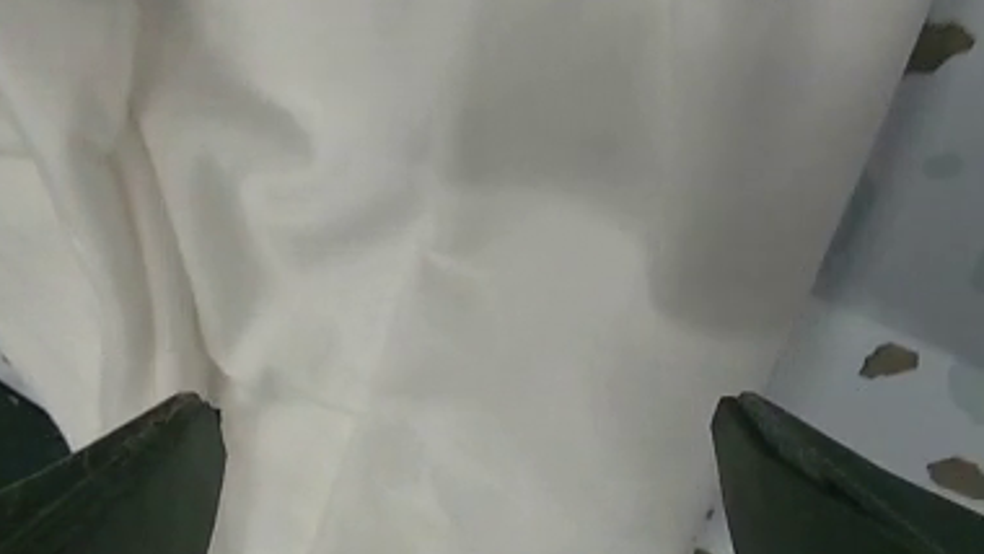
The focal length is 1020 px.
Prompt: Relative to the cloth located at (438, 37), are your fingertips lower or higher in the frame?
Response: The fingertips are lower in the frame.

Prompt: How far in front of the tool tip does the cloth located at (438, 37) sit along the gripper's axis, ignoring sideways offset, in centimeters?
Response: It's 7.1 centimeters.

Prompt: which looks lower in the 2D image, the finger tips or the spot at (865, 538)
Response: The spot at (865, 538) is lower in the 2D image.

